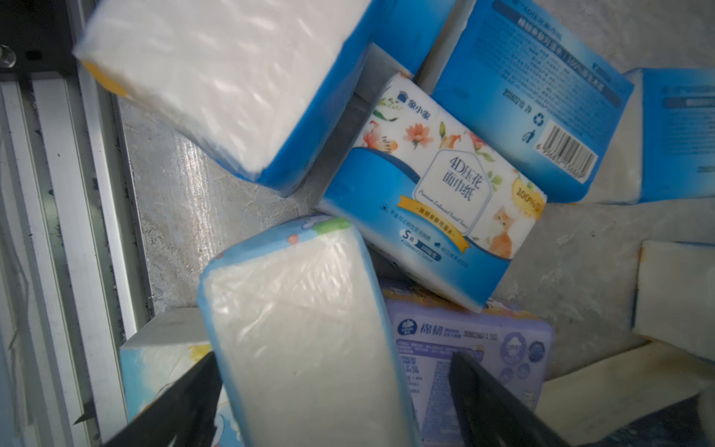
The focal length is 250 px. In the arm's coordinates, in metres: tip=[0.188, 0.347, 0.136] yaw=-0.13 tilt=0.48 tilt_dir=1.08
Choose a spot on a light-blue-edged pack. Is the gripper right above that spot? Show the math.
Light-blue-edged pack: pixel (310, 339)
Spot straight below the gripper: (343, 366)
Offset right in the picture ≈ -0.014 m
Offset up in the picture ≈ 0.018 m
Picture right, in the arm's axes = (cos(yaw), sin(yaw)) = (cos(-0.13), sin(-0.13)) = (0.992, -0.130)
Picture up, in the arm's axes = (-sin(yaw), cos(yaw)) = (0.130, 0.992)
Move = offset right · picture right + offset up · picture up = -0.014 · (0.992, -0.130) + 0.018 · (0.130, 0.992) = (-0.012, 0.020) m
New position = tip + move = (0.188, 0.347) + (-0.012, 0.020) = (0.176, 0.367) m
Length of the move = √((-0.012)² + 0.020²) = 0.023 m
Lined up (within 0.02 m)? 0.023 ≥ 0.02, so no
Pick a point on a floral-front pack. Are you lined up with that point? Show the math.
Floral-front pack: pixel (432, 185)
Spot straight below the gripper: (343, 366)
Offset right in the picture ≈ 0.062 m
Offset up in the picture ≈ 0.073 m
Picture right, in the arm's axes = (cos(yaw), sin(yaw)) = (cos(-0.13), sin(-0.13)) = (0.992, -0.130)
Picture up, in the arm's axes = (-sin(yaw), cos(yaw)) = (0.130, 0.992)
Move = offset right · picture right + offset up · picture up = 0.062 · (0.992, -0.130) + 0.073 · (0.130, 0.992) = (0.071, 0.064) m
New position = tip + move = (0.188, 0.347) + (0.071, 0.064) = (0.259, 0.411) m
Length of the move = √(0.071² + 0.064²) = 0.096 m
Lined up (within 0.02 m)? 0.096 ≥ 0.02, so no
